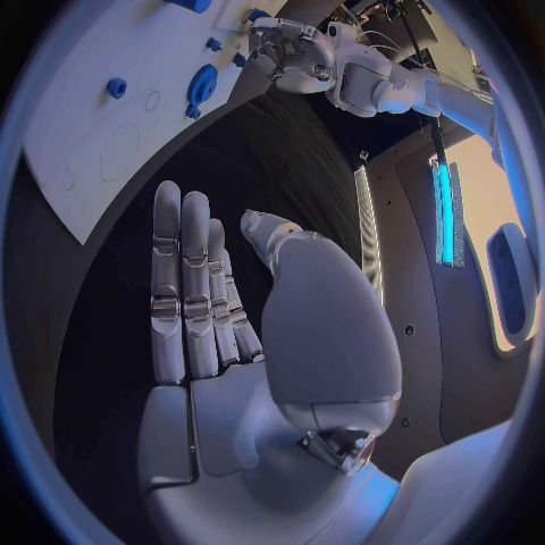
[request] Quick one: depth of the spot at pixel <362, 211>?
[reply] 1.985 metres
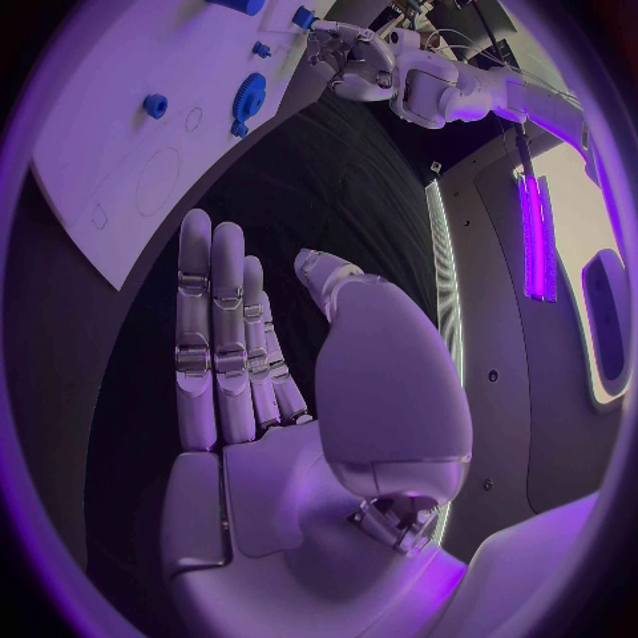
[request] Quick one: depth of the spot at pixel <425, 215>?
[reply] 2.056 metres
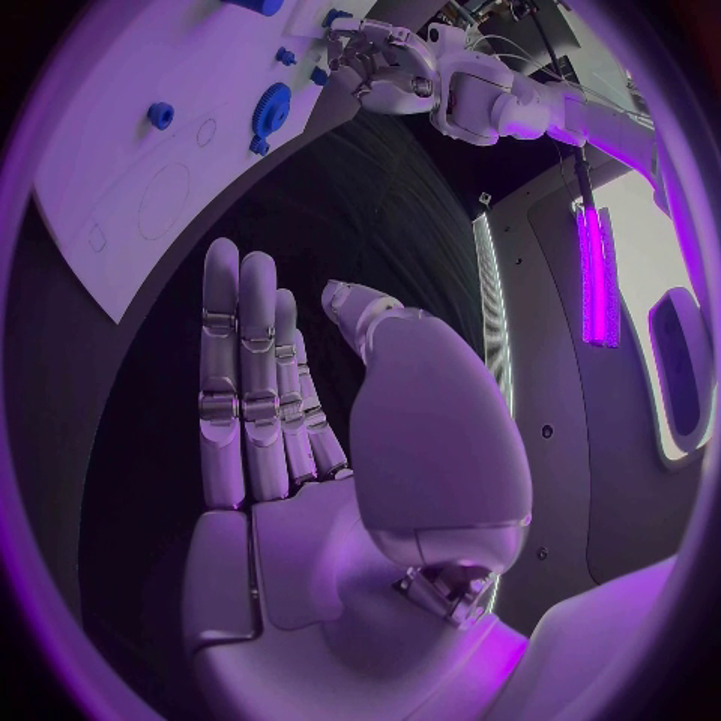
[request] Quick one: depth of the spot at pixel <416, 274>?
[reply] 1.229 metres
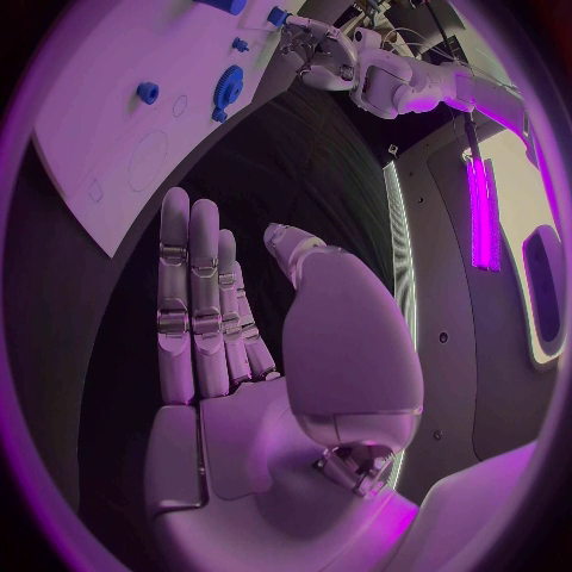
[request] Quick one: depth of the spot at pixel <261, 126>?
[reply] 0.839 metres
